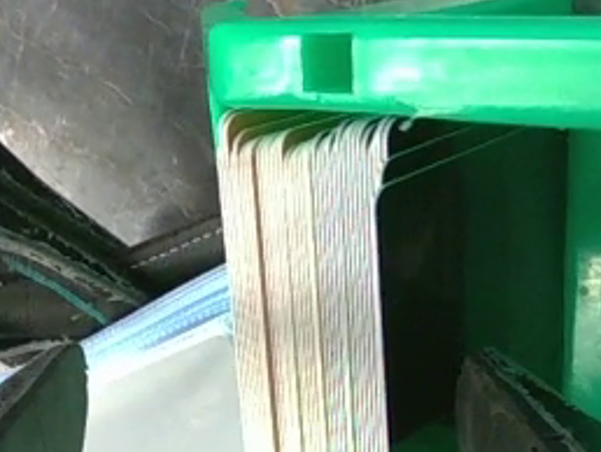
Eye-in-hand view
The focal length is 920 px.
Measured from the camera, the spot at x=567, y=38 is 9.0 cm away.
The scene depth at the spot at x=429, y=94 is 9.9 cm.
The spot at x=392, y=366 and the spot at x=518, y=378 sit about 1.7 cm from each other.
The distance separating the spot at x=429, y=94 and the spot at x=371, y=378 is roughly 4.8 cm.
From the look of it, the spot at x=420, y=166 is 12.7 cm from the camera.
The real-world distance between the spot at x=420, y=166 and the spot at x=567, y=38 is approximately 3.9 cm.
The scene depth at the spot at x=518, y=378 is 12.6 cm.
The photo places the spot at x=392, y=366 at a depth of 13.0 cm.
